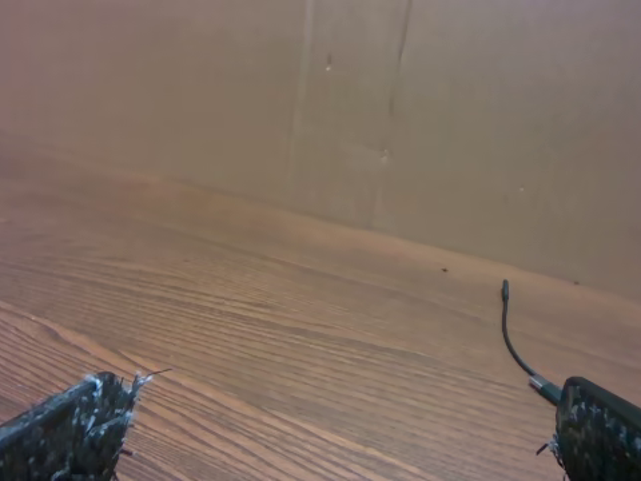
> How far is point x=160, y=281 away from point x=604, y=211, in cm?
53.9
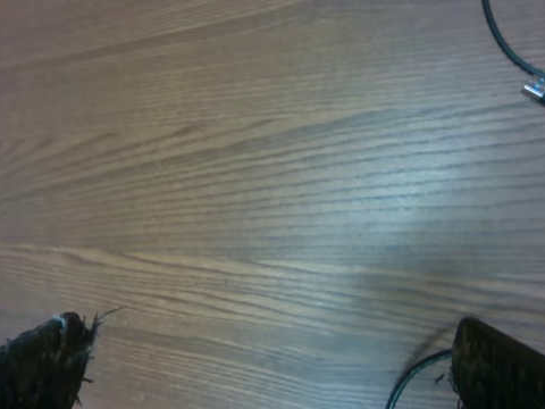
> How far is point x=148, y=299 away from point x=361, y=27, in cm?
30.3
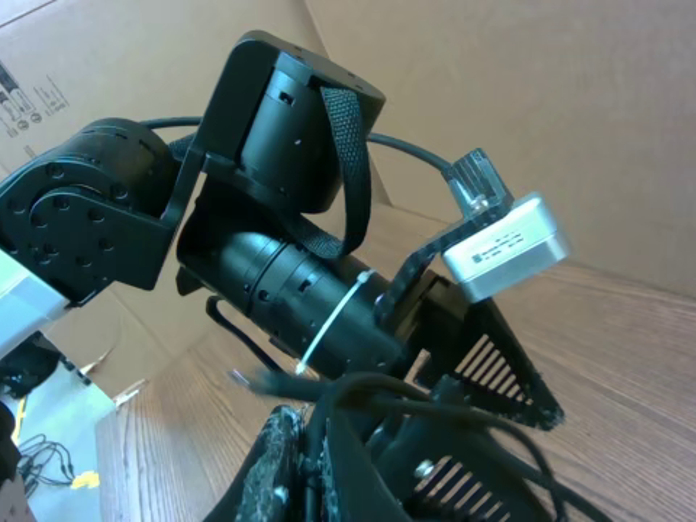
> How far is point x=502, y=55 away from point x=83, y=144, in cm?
55.0
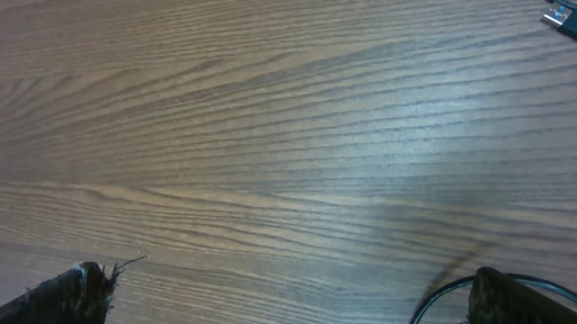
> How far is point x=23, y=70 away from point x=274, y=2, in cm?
32.5
